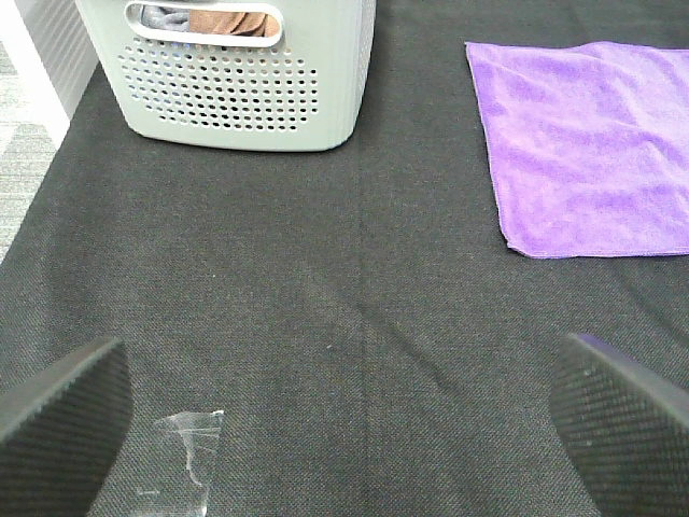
Please tell me the depth of the grey perforated basket @ (247,86) as seen from the camera.
453 mm.
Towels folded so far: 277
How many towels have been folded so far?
277 towels
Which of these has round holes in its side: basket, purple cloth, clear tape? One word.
Basket
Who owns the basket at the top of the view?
I can't tell who owns it from the photo.
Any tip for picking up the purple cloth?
Pinch it by a corner and lift.
